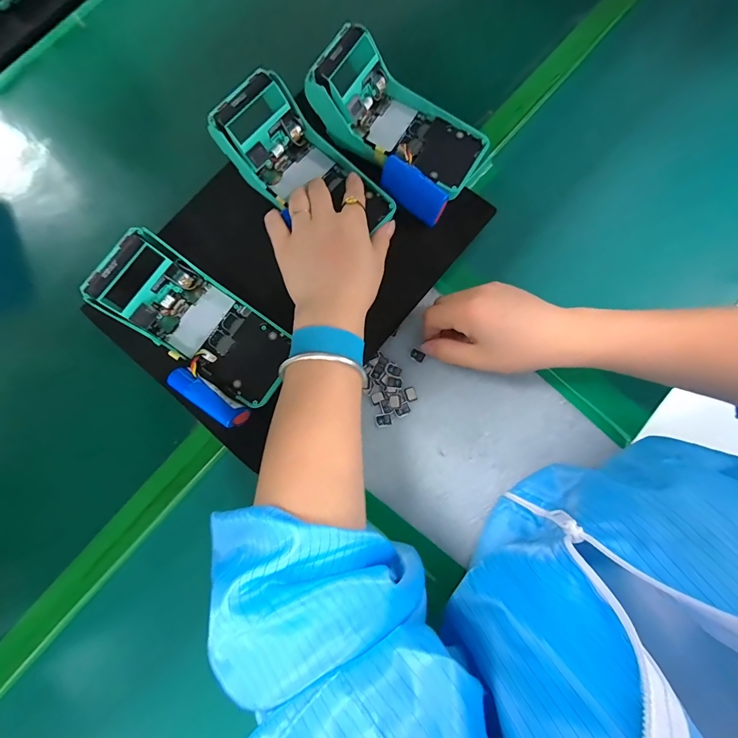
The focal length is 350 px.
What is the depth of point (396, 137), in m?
0.295
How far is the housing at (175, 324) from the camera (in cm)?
29.9
